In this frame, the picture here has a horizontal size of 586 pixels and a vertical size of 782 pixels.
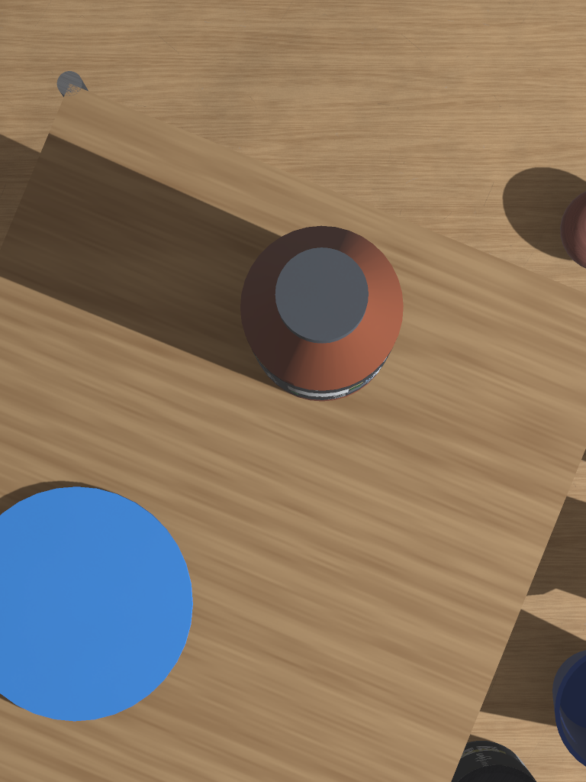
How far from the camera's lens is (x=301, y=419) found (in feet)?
2.592

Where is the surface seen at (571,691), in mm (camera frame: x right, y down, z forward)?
(185, 200, 1318)

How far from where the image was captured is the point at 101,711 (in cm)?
78.2

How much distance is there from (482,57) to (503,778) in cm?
48.3

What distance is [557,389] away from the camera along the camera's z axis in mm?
789

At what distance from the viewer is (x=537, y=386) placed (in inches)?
31.08

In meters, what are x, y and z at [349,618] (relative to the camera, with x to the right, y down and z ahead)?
(0.023, 0.091, 0.786)

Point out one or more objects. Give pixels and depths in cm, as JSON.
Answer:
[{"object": "bottle", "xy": [321, 311], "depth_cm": 63.5}]

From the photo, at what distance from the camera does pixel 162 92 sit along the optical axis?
1344 millimetres

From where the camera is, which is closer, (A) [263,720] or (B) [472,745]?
(A) [263,720]

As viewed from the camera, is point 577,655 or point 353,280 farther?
point 577,655

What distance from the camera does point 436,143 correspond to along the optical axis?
52.76 inches

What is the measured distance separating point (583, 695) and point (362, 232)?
0.611m

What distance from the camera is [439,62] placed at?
1343 mm

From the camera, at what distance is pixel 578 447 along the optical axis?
2.586 ft

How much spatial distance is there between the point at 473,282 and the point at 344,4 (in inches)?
23.49

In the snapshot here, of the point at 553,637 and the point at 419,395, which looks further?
the point at 553,637

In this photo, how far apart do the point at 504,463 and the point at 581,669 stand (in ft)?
1.849
